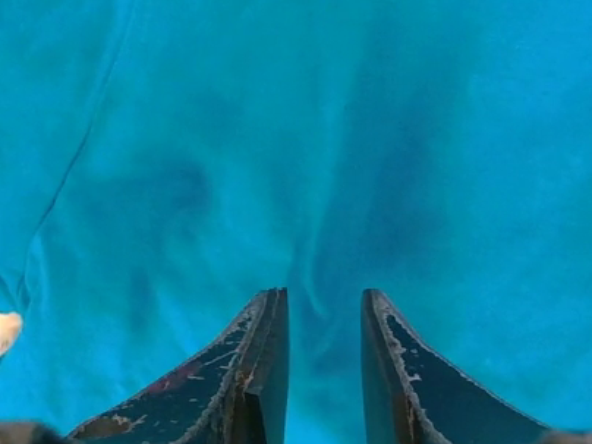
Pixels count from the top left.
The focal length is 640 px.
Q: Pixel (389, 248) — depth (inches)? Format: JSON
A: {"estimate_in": 6.2}
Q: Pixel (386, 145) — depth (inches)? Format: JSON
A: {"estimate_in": 6.0}
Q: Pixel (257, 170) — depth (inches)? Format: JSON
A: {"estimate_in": 6.3}
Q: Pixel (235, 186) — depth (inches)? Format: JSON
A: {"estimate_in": 6.4}
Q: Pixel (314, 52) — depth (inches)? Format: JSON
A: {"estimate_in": 6.0}
